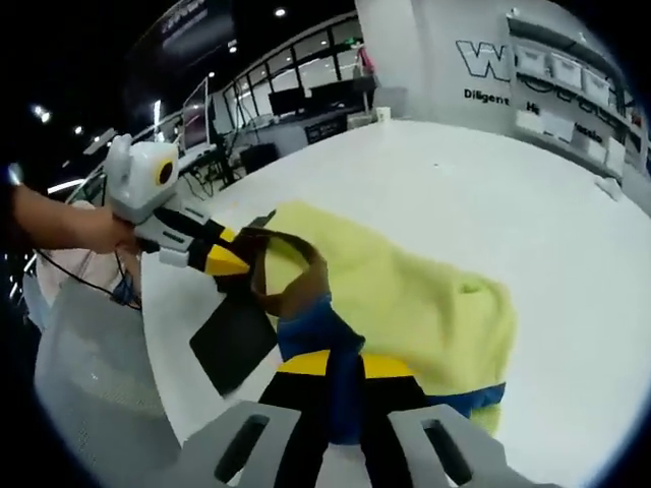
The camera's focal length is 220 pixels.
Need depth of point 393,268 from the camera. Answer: Around 8.3 in
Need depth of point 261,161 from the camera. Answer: Around 93.5 in
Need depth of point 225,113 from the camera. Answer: Around 193.3 in
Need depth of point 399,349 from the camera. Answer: Around 5.7 in
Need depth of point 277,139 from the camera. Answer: Around 85.9 in
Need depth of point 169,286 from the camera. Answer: Around 10.6 in
